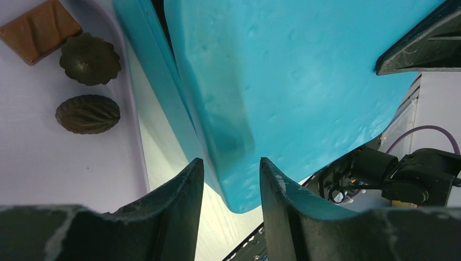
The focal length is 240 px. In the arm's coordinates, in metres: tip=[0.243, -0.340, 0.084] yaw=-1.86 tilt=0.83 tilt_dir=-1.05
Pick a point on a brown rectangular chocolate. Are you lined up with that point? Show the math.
Brown rectangular chocolate: at (34, 35)
Spot straight below the gripper: (231, 160)
Error right in the picture ≈ -0.084 m
Error up in the picture ≈ 0.075 m
Picture right, in the arm's axes = (cos(yaw), sin(yaw)) = (cos(-1.86), sin(-1.86)) = (-0.285, -0.958)
Picture up, in the arm's axes = (-sin(yaw), cos(yaw)) = (0.958, -0.285)
Move = error right × picture right + error up × picture up = -0.084 × (-0.285, -0.958) + 0.075 × (0.958, -0.285) = (0.096, 0.059) m
New position = tip + move = (0.243, -0.340) + (0.096, 0.059) = (0.339, -0.281) m
Length of the move = √(0.096² + 0.059²) = 0.113 m
Lined up (within 0.02 m)? 0.113 ≥ 0.02, so no
